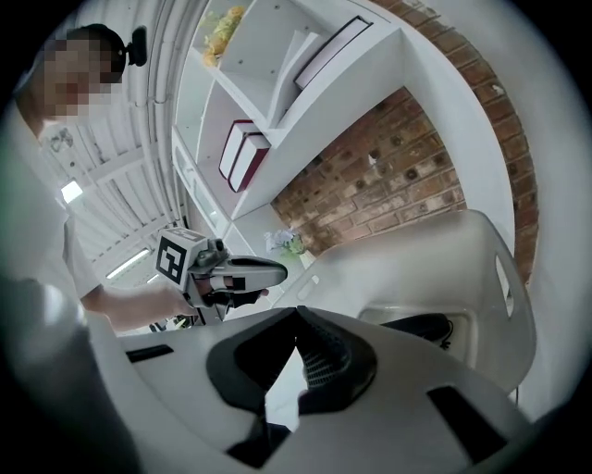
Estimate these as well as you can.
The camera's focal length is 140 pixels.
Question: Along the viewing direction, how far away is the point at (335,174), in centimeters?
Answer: Close to 50.4 cm.

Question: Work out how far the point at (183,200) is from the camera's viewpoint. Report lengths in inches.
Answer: I'd estimate 84.2 in.

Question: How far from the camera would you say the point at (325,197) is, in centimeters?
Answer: Its depth is about 58.5 cm.

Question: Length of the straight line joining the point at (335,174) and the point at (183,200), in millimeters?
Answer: Roughly 2823 mm.

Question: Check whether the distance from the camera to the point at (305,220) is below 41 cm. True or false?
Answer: false

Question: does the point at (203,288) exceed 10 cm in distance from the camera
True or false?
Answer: true

